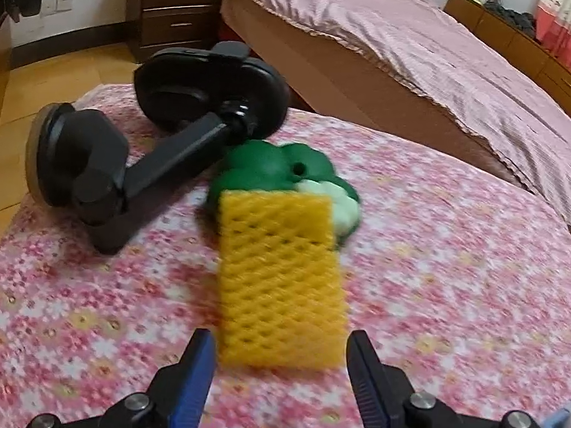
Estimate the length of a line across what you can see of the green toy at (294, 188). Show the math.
Actual span ≈ 8.3 cm
Endpoints: (218, 173), (360, 202)
Span in pixels = √((360 − 218)² + (202 − 173)²) = 145 px
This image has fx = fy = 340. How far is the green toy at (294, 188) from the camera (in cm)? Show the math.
Depth = focal length × actual span / span in pixels = 340 × 8.3 / 145 = 19.5 cm
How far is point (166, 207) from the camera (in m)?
0.189
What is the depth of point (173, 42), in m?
1.290
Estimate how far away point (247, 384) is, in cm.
14.4
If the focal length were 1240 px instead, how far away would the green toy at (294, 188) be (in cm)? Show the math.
Depth = focal length × actual span / span in pixels = 1240 × 8.3 / 145 = 71.0 cm
